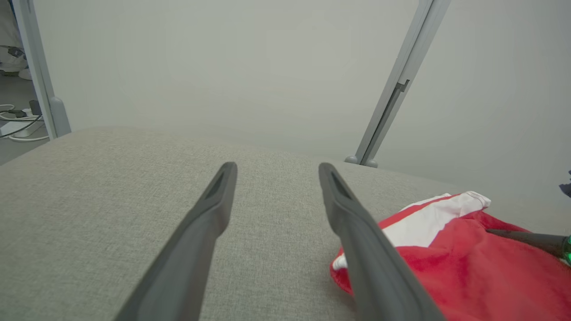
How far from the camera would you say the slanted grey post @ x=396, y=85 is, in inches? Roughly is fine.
25

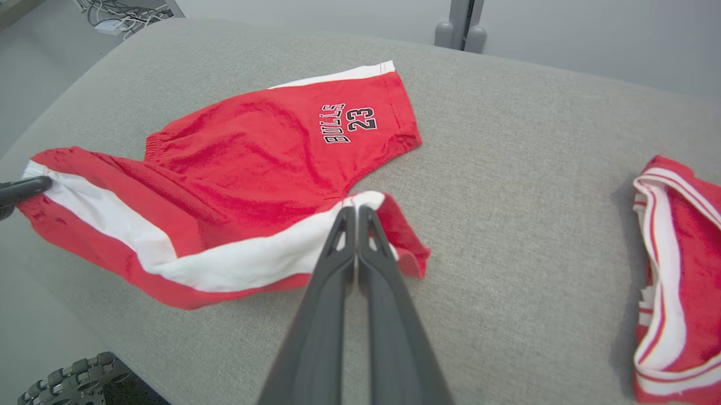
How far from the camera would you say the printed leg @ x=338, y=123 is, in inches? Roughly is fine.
12

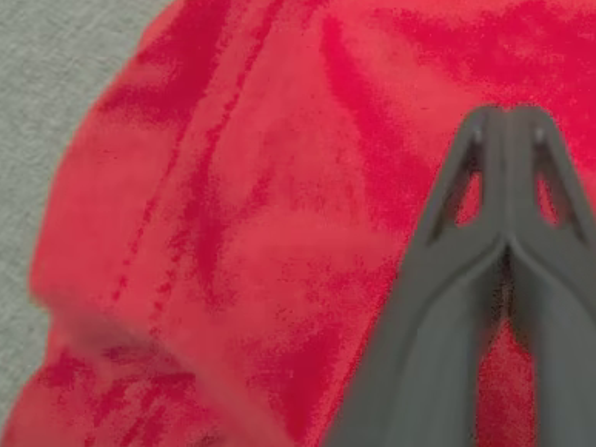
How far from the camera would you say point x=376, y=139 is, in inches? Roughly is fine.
5

